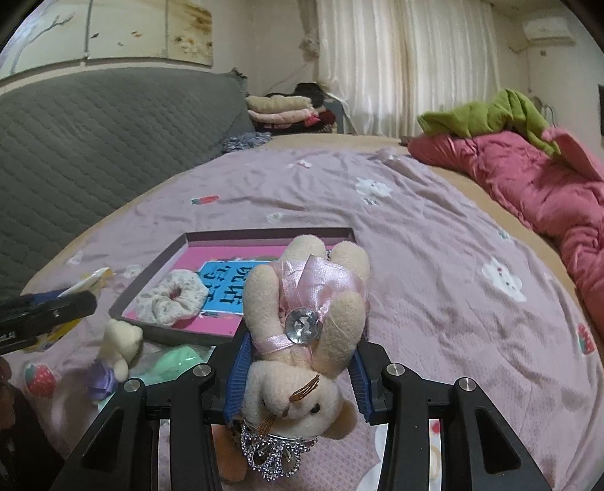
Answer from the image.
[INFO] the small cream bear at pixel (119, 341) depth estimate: 19 centimetres
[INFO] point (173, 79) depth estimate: 88 centimetres
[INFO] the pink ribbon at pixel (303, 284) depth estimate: 11 centimetres
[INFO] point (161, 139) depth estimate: 85 centimetres
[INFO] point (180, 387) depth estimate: 6 centimetres
